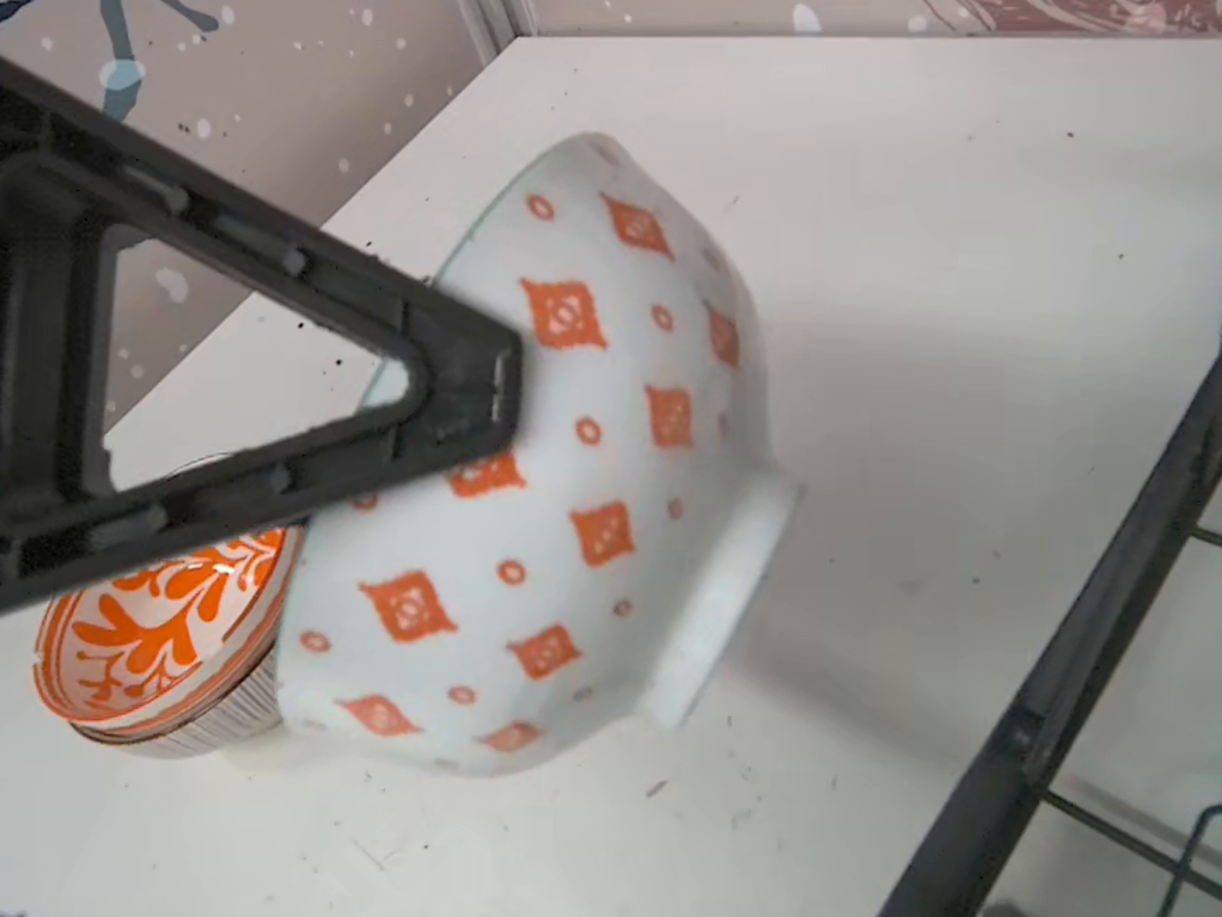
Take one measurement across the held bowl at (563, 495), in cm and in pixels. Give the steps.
Real size ≈ 9.1 cm
Opposite edges: (426, 767), (701, 225)
Size in pixels = √((701 - 426)² + (767 - 225)²) = 608 px
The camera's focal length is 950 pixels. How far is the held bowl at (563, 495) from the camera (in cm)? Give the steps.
Depth = focal length × real size / size in pixels = 950 × 9.1 / 608 = 14.2 cm
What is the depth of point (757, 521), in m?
0.151
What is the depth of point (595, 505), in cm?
13.3
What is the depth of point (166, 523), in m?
0.116
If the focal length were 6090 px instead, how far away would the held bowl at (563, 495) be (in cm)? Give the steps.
Depth = focal length × real size / size in pixels = 6090 × 9.1 / 608 = 91.1 cm
